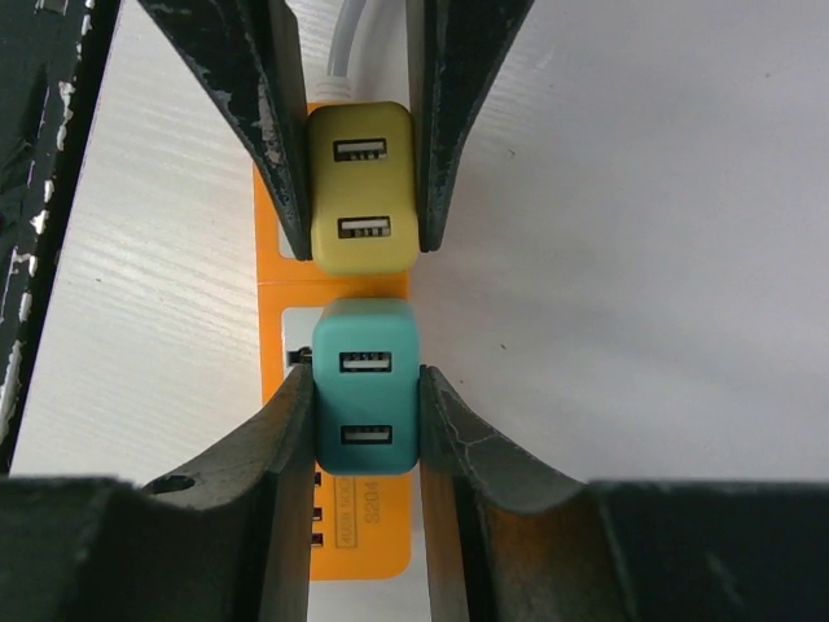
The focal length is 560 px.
> The yellow plug at pixel (359, 132) doesn't move. Which direction in the frame, up or down, does the teal plug at pixel (367, 333) have to travel to reach it?
up
> How does the yellow plug at pixel (359, 132) compare with the orange power strip in distance from the camera? Answer closer or farther.
closer
> What should the robot do to move the teal plug at pixel (367, 333) to where the orange power strip at pixel (363, 504) is? Give the distances along the camera's left/right, up/down and forward/back. Roughly is fine.
0 cm left, then 6 cm down, then 5 cm forward
> Is the yellow plug at pixel (359, 132) too wide for the robot's fingers, which open to 1 cm? Write 1 for yes and 0 for no.
1
